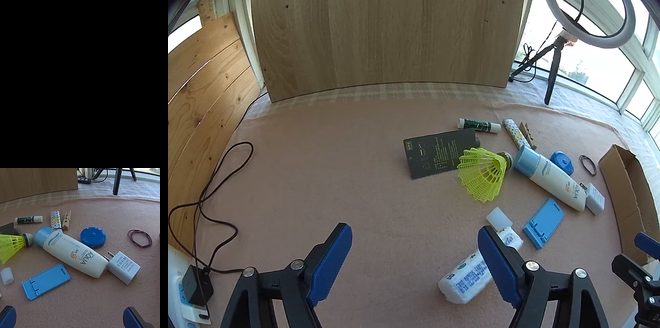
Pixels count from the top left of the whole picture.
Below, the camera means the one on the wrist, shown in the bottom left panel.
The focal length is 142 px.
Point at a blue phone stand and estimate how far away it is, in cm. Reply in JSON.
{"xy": [45, 281], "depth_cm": 23.1}
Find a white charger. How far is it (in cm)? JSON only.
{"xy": [124, 267], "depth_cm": 20.9}
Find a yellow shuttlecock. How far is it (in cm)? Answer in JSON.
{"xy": [9, 245], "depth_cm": 24.0}
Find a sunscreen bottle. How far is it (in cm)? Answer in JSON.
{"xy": [73, 256], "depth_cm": 22.9}
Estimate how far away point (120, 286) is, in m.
0.22
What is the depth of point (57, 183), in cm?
37.8
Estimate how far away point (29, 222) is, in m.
0.32
